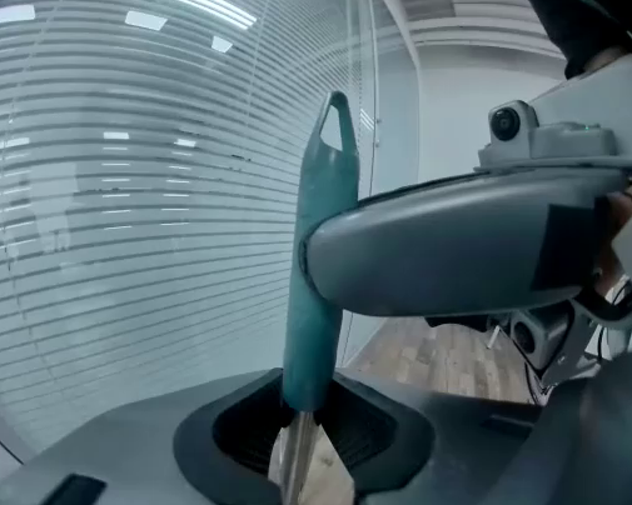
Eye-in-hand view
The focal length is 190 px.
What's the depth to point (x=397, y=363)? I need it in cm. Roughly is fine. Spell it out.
One hundred centimetres
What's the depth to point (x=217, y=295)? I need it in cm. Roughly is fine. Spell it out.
Thirty-one centimetres
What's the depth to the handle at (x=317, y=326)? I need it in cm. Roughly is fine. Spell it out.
Eight centimetres
